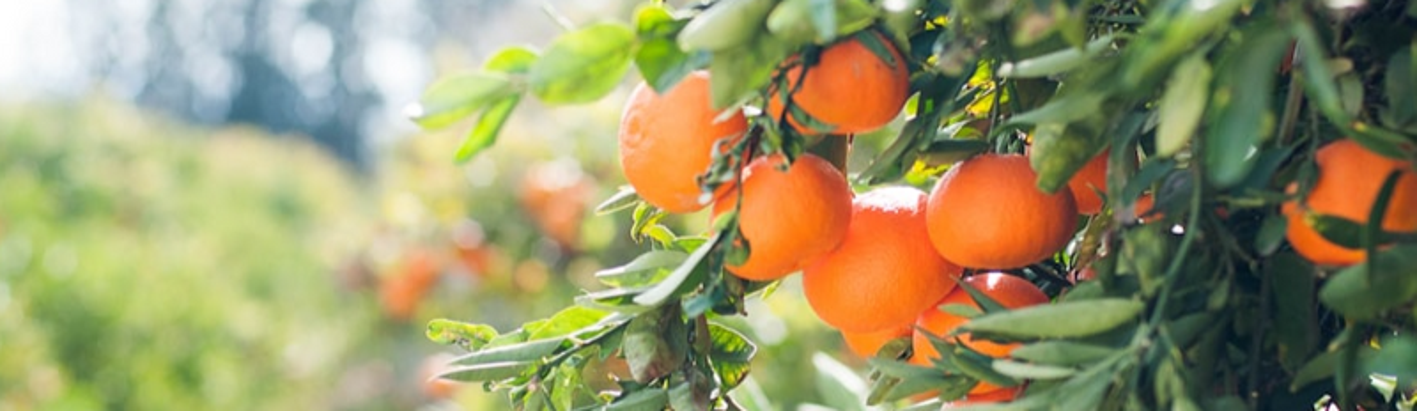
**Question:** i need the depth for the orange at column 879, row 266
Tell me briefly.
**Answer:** I'd say 37.3 in.

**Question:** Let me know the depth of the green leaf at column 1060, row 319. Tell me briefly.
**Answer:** The green leaf at column 1060, row 319 sits about 32.4 in away.

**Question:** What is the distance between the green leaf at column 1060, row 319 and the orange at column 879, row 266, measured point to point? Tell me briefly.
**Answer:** Straight line: 5.4 in.

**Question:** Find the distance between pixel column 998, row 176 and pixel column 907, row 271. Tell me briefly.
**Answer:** That's roughly 2.5 in.

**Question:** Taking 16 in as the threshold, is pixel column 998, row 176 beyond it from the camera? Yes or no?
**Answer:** yes

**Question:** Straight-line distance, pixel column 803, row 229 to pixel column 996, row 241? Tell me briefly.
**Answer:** It comes to 3.2 in.

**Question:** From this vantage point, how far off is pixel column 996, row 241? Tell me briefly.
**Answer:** The depth is 36.0 in.

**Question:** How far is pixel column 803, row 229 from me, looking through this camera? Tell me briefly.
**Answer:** Roughly 36.0 in from the viewpoint.

